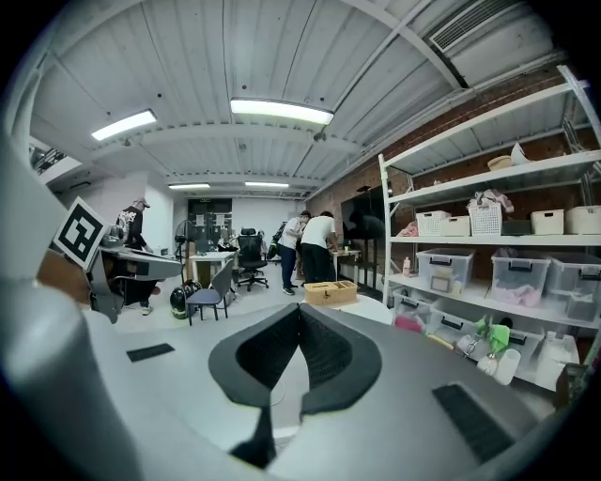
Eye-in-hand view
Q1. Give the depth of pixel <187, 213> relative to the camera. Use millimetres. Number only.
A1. 4882

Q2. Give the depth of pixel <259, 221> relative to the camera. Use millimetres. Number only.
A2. 5495

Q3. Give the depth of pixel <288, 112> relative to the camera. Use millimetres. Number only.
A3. 1328

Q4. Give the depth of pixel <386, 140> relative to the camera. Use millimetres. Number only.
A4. 1792

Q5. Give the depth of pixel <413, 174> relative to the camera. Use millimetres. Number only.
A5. 1539

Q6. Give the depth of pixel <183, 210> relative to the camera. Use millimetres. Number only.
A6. 4756

